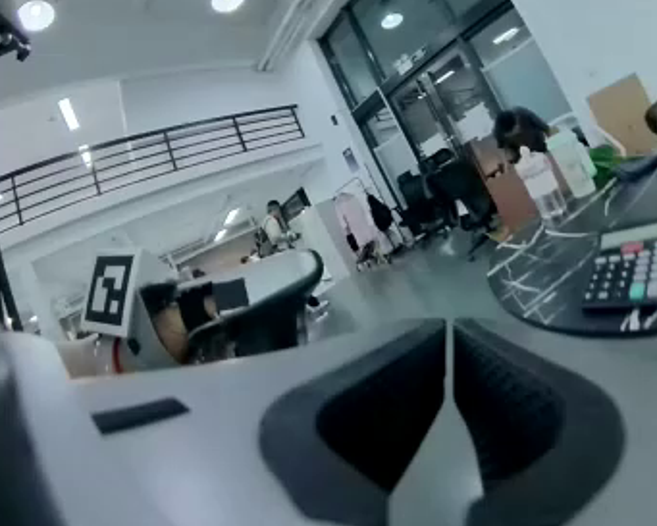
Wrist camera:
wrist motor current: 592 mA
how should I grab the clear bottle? Gently around its sides, keeping it upright
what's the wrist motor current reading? The wrist motor current is 592 mA.
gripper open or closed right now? Looks closed or nearly closed
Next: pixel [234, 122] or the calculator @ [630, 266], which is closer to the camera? In this photo, of pixel [234, 122] and the calculator @ [630, 266], the one closer to the camera is the calculator @ [630, 266].
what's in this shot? A tilted wrist-camera view of an indoor workspace with black gripper fingers up front, a calculator and a clear bottle on a dark round surface with white lines, a box with a black-and-white marker, and people in the background.
